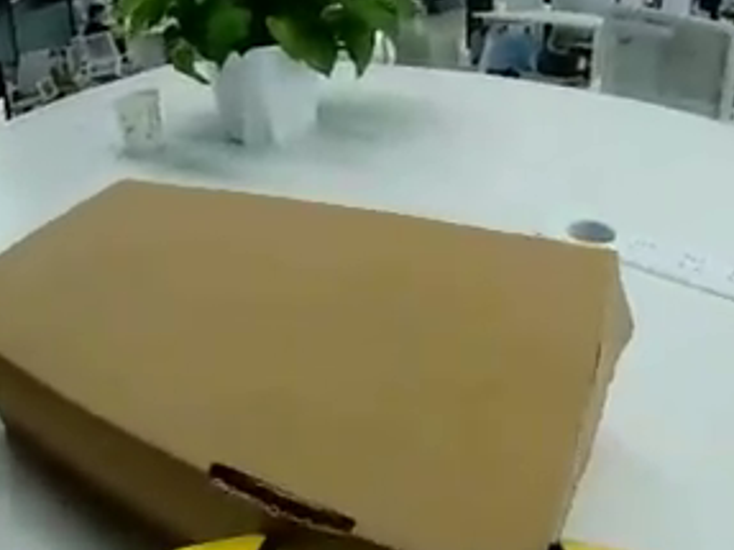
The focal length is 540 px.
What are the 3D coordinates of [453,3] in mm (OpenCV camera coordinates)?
(930, -3057, 5477)

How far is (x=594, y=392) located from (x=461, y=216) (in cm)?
32.6

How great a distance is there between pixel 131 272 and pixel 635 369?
261 mm

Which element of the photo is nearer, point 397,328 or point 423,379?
point 423,379

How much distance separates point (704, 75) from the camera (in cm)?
134.9

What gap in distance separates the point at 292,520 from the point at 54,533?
16.9 centimetres

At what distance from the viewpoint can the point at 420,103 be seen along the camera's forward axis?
83.4 cm

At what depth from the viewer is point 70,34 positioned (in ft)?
17.580

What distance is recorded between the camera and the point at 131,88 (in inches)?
53.92

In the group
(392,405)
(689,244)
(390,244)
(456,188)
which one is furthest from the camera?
(456,188)

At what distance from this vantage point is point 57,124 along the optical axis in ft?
3.493

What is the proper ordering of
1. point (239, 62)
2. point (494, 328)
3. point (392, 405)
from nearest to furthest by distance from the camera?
point (392, 405)
point (494, 328)
point (239, 62)

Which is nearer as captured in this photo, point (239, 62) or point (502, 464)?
point (502, 464)

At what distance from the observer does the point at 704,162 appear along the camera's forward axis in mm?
570

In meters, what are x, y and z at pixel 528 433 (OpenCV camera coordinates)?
(0.038, 0.038, 0.121)

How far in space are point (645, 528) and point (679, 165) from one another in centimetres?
50.9

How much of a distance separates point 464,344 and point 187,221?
156 mm

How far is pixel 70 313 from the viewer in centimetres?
19.1

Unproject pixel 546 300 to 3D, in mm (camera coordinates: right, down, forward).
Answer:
(57, 8, 167)

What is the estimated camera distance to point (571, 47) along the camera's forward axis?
399.0cm

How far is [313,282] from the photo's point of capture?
0.189 meters

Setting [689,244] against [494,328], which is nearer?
[494,328]

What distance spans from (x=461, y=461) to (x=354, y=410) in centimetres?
3.2
